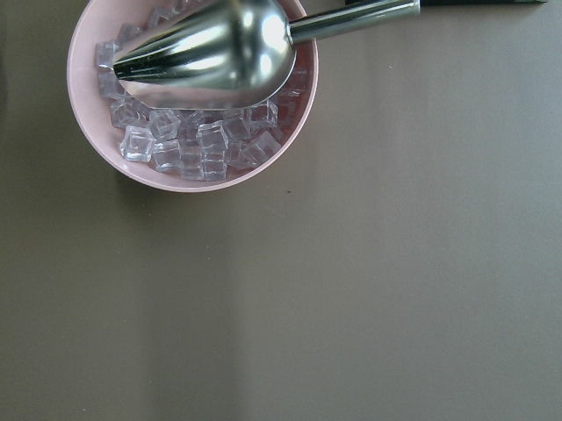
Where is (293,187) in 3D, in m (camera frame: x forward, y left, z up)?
(0.415, -0.012, 0.022)

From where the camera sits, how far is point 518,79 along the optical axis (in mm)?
419

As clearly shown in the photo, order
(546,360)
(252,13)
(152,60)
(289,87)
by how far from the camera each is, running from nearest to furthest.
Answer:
(252,13)
(152,60)
(289,87)
(546,360)

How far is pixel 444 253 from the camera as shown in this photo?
40.9 centimetres

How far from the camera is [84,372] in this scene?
40.6 cm

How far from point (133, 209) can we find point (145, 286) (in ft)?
0.261

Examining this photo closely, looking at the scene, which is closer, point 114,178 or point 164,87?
point 164,87

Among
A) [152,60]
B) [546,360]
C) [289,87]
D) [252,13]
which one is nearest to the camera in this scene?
[252,13]

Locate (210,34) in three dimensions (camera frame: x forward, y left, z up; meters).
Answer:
(0.310, 0.055, 0.134)

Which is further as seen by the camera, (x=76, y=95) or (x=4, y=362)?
(x=4, y=362)

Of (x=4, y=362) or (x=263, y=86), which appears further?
(x=4, y=362)

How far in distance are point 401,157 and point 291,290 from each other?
0.176 m

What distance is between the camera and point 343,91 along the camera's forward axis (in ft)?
1.378

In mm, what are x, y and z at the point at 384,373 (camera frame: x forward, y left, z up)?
(403, -101, -163)

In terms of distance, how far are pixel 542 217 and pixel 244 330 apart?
0.321 metres

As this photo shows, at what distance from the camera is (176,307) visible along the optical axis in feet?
1.342

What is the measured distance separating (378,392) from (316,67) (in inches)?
12.28

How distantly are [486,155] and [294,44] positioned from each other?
0.233 meters

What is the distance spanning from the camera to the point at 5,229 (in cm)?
41.5

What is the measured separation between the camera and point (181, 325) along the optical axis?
1.338 feet

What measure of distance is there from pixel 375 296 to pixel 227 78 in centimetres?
25.0

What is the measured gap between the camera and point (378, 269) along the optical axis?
0.409 metres

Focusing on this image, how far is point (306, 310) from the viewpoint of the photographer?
407 millimetres
